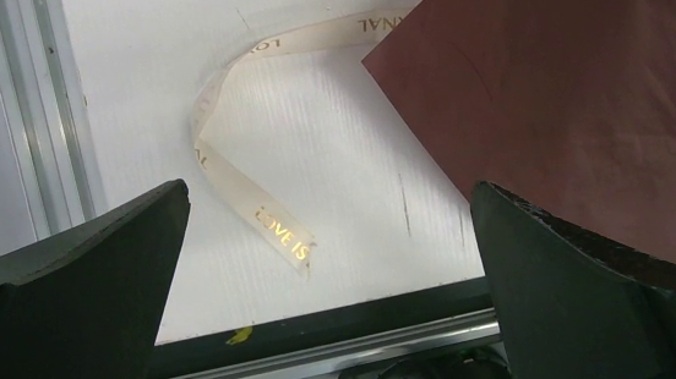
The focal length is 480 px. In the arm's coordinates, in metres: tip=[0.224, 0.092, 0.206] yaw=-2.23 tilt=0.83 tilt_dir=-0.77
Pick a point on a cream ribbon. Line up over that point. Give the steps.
Cream ribbon: pixel (245, 196)
Where the gripper would land: (299, 144)
Error right in the picture ≈ -0.038 m
Error up in the picture ≈ -0.036 m
Picture right, in the arm's axes = (cos(yaw), sin(yaw)) = (cos(-2.23), sin(-2.23)) = (-0.612, -0.790)
Picture up, in the arm's axes = (-sin(yaw), cos(yaw)) = (0.790, -0.612)
Move = error right · picture right + error up · picture up = -0.038 · (-0.612, -0.790) + (-0.036) · (0.790, -0.612) = (-0.005, 0.052) m
Target = tip + move = (0.224, 0.092) + (-0.005, 0.052) = (0.219, 0.144) m
Length of the move = √((-0.005)² + 0.052²) = 0.052 m
Lined up before the move (within 0.02 m)? 0.052 ≥ 0.02, so no
